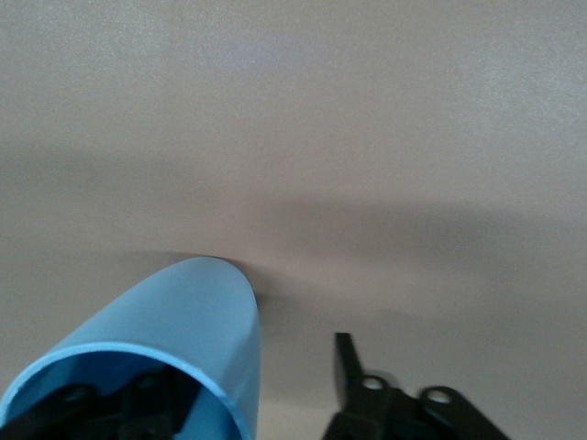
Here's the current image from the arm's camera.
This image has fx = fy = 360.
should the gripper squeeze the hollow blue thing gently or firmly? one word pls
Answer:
Gently
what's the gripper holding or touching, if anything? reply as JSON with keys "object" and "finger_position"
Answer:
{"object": "blue cup", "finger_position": "one finger inside the open end, the other outside"}
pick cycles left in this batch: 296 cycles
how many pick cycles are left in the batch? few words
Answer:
296 cycles left
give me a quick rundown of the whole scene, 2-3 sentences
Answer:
A light blue cup lies at the lower left with its open end facing the camera, and one black gripper finger reaches into it. The other black finger is at the lower right, outside the cup. The rest of the view is a plain greyish-beige surface with soft shadows.
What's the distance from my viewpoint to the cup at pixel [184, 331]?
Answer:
112 millimeters
